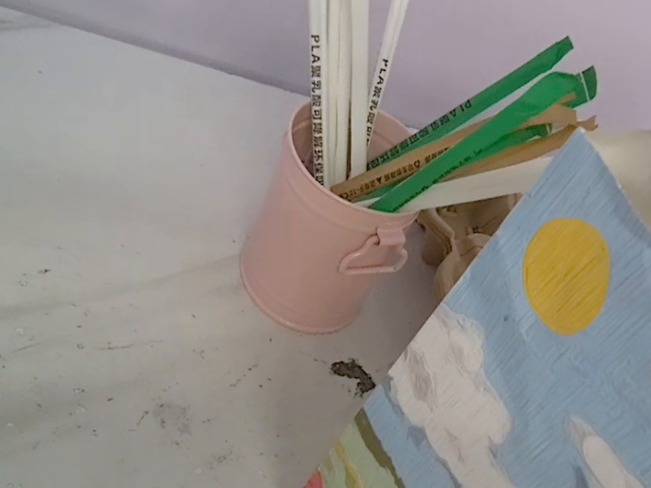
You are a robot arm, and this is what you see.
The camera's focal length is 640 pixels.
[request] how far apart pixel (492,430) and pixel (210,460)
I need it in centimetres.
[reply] About 20.5 cm.
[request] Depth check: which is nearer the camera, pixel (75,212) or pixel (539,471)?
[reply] Pixel (539,471).
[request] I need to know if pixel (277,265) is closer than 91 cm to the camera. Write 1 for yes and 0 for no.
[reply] 1
